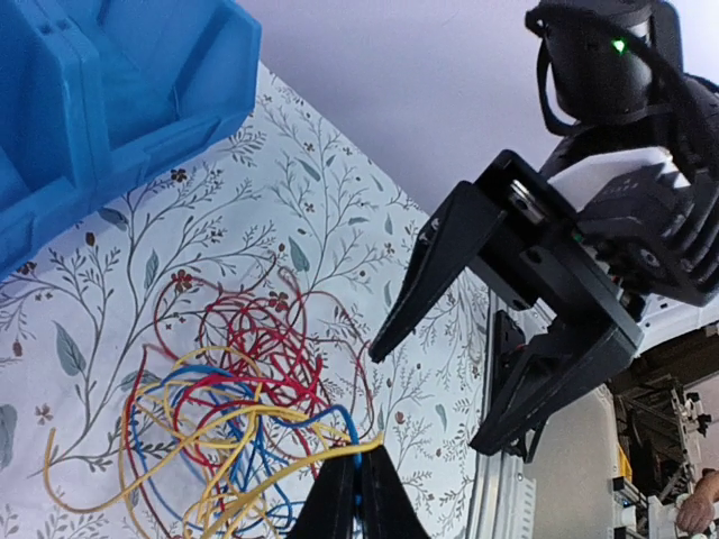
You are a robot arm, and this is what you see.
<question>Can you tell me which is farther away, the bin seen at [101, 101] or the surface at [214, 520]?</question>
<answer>The surface at [214, 520] is deeper.</answer>
